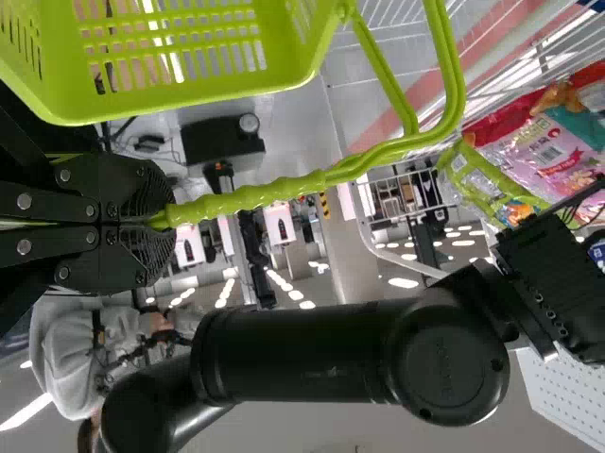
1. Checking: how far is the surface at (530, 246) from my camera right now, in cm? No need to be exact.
24
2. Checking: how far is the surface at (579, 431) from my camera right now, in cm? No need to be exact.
59
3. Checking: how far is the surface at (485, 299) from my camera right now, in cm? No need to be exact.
25
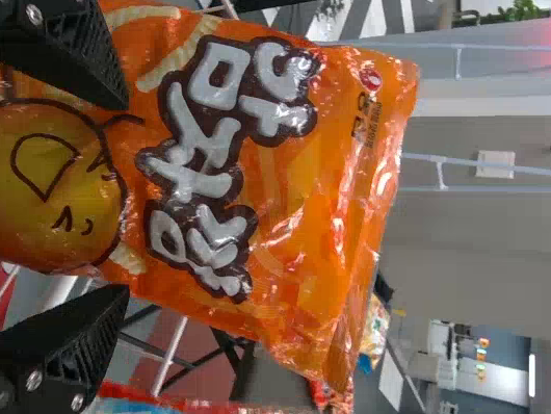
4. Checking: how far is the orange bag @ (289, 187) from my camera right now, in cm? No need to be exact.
17
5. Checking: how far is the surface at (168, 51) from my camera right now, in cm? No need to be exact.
18
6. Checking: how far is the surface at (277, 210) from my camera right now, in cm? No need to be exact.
17
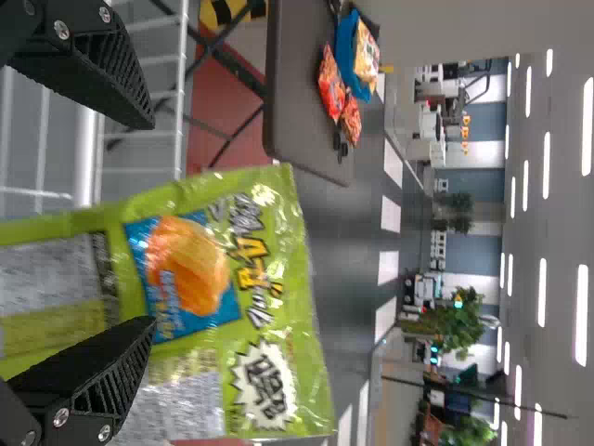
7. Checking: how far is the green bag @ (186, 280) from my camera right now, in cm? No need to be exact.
20
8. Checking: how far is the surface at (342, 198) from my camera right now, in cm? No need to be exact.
413
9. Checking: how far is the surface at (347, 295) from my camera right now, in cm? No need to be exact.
439
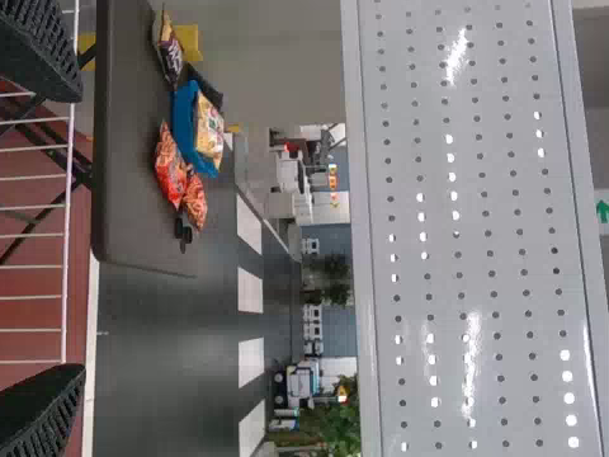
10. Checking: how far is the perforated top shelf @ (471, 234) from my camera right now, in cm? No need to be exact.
40
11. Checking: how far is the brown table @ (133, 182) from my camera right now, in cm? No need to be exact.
124
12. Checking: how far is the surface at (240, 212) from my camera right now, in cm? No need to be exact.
642
